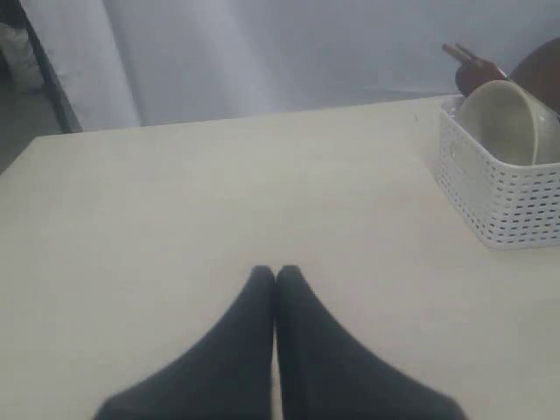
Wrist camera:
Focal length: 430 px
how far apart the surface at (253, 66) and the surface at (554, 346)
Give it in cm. 62.2 cm
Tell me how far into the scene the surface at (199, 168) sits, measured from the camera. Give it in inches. 23.0 in
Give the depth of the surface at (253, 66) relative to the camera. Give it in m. 0.778 m
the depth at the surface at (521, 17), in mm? 781 mm
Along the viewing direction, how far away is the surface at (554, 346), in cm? 31.9 cm
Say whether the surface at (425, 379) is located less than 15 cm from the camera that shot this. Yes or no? no
